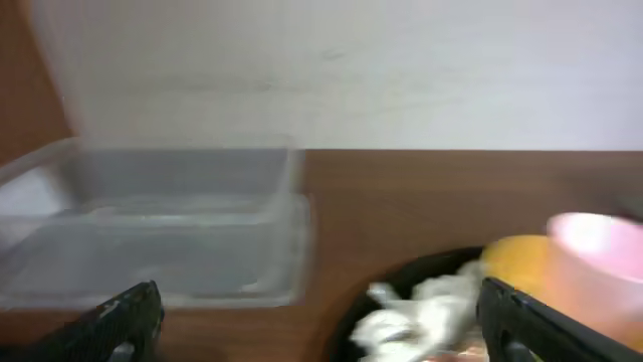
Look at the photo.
What's the distance to the spot at (615, 125) from the camera position, in cm? Round it. Answer: 57
From this vantage point, how far off is the spot at (596, 44), in cm? Round it. Answer: 52
If I'm looking through this camera, how far away is the spot at (401, 56), in cm? Round it. Answer: 55
Could you check which is nearer to the camera, the spot at (334, 219) or the spot at (186, 56)? Answer: spot at (334, 219)
In this image, which is closer: the spot at (82, 16) or the spot at (58, 143)? Answer: spot at (58, 143)
I'd like to know the distance between the spot at (334, 219) and the spot at (82, 16). (in cm) Round it. Answer: 55
